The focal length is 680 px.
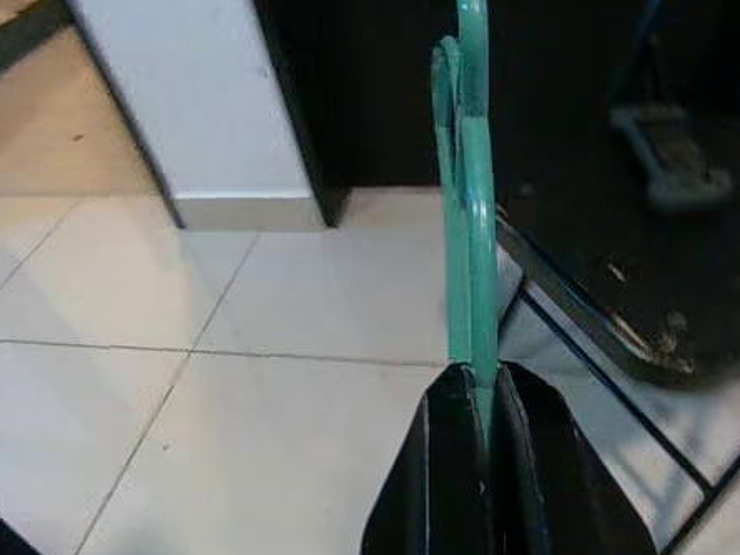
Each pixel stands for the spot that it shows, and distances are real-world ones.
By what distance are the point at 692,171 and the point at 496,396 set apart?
2.502ft

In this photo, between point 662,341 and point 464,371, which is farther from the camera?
point 662,341

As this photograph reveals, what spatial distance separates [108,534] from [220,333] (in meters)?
0.370

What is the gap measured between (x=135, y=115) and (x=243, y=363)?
0.545 metres

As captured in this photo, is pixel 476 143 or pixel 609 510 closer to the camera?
pixel 609 510

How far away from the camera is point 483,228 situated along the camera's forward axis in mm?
101

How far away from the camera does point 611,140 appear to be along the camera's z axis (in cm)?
81.2

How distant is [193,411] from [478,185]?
1026 mm

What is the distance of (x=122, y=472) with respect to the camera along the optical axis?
100.5 cm

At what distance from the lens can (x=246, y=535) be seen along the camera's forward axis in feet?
2.925

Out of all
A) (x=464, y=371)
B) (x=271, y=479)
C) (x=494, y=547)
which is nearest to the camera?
(x=494, y=547)

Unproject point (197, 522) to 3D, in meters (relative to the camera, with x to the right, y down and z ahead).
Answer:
(-0.232, 0.331, 0.920)

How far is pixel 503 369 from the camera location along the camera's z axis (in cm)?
9.6

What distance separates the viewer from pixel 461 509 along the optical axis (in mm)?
70

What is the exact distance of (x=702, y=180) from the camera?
2.431ft

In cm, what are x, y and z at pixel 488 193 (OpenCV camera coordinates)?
(1.8, -1.3, 10.2)

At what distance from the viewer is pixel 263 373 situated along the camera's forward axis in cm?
109.4
